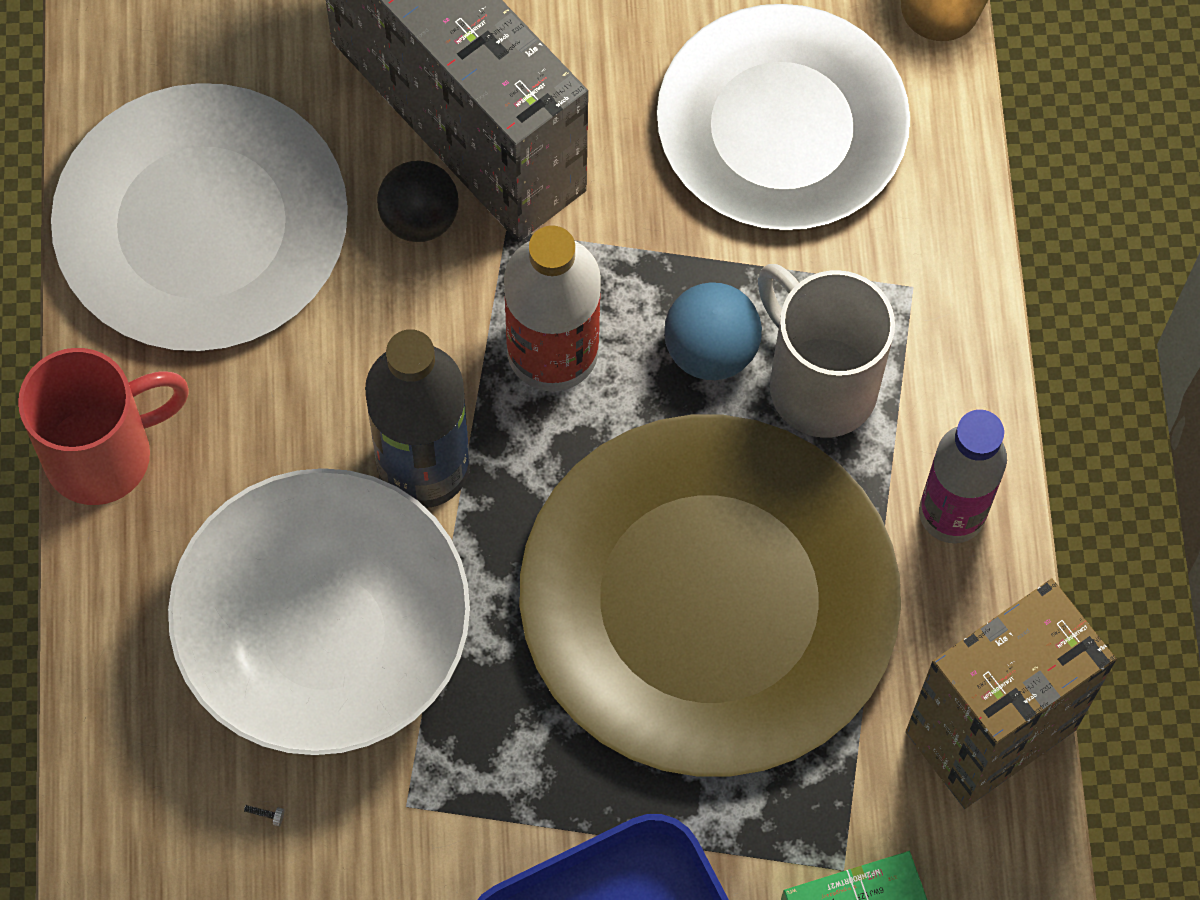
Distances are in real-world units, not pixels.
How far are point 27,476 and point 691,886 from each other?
1182 mm

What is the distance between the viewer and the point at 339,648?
203.6 centimetres

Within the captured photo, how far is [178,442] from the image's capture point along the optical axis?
209.2 cm

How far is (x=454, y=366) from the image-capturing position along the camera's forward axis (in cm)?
195.9

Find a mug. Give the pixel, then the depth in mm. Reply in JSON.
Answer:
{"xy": [85, 413], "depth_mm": 2095}

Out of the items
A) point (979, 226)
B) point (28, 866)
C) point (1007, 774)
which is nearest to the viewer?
point (1007, 774)

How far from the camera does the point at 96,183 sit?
7.055 feet

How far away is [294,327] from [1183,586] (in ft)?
3.732

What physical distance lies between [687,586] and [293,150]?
0.423 m

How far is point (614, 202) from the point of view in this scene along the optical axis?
7.093 ft

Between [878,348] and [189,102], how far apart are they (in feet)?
1.711

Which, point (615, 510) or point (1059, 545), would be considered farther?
point (1059, 545)

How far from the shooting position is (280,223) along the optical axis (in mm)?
2148

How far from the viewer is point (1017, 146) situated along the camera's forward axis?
10.171 feet

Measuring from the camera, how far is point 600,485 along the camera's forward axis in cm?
207.0

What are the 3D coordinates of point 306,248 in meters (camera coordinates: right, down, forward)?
(-0.205, -0.141, 2.134)

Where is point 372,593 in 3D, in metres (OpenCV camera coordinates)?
(-0.152, 0.096, 2.050)
